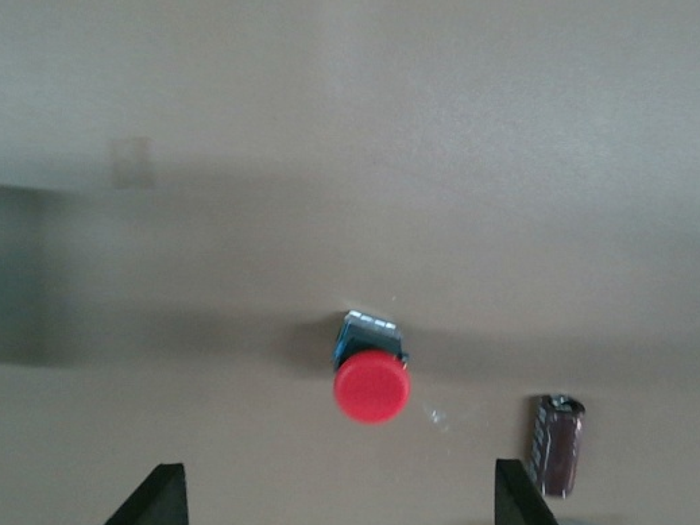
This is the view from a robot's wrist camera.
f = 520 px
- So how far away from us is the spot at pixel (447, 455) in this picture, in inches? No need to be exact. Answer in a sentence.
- Relative to the camera, the spot at pixel (447, 455) sits at a depth of 14in.
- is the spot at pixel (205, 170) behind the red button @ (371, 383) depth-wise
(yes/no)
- Yes.
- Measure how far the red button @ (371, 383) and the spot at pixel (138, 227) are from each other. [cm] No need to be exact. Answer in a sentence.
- The Euclidean distance from the red button @ (371, 383) to the spot at pixel (138, 227) measures 17cm.
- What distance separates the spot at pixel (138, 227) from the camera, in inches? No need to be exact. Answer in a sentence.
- From the viewpoint of this photo, the spot at pixel (138, 227) is 12in away.
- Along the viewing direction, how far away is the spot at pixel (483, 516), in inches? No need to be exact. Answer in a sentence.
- The distance from the camera to the spot at pixel (483, 516) is 14in.
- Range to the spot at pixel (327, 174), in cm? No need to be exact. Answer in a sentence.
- Relative to the camera, the spot at pixel (327, 174) sits at a depth of 31cm.
